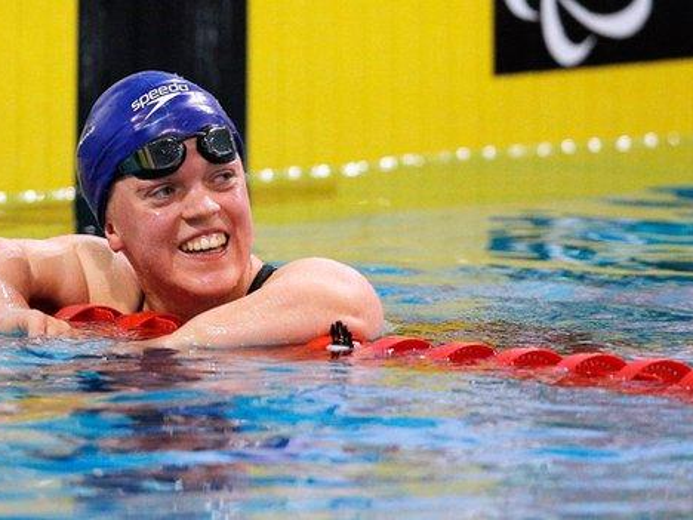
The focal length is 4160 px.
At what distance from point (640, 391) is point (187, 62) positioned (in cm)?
943

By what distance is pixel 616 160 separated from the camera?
22304 millimetres

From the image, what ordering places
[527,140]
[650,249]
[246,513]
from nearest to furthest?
[246,513] < [650,249] < [527,140]

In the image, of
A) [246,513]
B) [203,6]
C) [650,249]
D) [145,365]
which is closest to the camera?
[246,513]

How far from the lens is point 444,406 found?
8.39 meters

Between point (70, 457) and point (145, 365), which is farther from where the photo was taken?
point (145, 365)

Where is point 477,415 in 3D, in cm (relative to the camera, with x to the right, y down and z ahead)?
(26, 31, 820)

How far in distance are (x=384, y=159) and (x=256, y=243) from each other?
5.28m

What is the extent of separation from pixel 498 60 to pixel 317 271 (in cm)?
1209

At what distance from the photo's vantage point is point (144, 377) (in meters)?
9.04

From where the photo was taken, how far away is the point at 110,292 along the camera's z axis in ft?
35.5

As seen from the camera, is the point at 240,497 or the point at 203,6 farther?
the point at 203,6

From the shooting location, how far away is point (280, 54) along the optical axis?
2000 centimetres

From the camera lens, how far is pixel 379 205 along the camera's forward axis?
60.5 ft

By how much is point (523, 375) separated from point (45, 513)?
2771 mm

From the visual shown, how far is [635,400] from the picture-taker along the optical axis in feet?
28.0

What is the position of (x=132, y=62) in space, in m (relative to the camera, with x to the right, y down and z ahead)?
(-0.90, -0.83, 17.53)

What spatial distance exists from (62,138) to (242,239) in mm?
7873

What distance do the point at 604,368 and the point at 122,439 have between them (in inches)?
72.0

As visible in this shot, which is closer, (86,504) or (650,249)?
(86,504)

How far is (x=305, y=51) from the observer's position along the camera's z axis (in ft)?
66.4

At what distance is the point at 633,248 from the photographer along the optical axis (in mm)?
15623

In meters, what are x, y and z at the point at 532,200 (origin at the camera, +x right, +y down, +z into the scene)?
(0.84, -0.27, 18.90)
